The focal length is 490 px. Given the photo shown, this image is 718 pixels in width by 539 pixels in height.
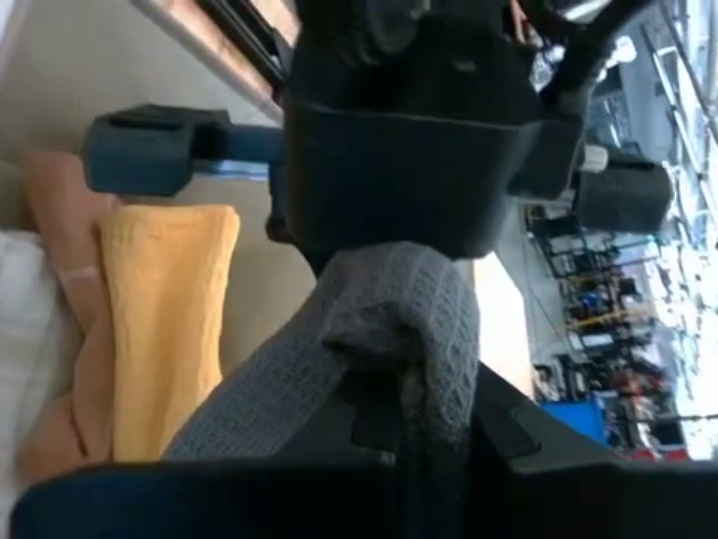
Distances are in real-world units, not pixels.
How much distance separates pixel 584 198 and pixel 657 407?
4.160m

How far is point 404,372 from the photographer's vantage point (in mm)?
80

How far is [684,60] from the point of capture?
14.112ft

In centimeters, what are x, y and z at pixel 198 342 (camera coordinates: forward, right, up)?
(34.9, -11.5, -5.2)

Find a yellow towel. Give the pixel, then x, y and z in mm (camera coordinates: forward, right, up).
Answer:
(162, 313), at (353, -143, -32)

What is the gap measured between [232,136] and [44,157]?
0.232m

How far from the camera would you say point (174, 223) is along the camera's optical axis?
37.7cm

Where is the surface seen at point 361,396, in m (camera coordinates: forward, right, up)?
(0.075, 0.000, -0.019)

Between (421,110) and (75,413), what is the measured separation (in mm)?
335

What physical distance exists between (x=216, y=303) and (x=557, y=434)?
32.9 centimetres

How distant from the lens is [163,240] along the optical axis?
0.368 metres

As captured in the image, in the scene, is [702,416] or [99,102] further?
[702,416]

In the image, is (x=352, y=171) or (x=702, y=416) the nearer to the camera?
(x=352, y=171)

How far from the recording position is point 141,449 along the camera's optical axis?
325mm

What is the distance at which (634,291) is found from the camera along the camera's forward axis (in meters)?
4.214

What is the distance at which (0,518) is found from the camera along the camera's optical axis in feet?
0.977

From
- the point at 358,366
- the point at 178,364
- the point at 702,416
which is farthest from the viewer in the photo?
the point at 702,416

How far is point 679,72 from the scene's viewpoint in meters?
4.313
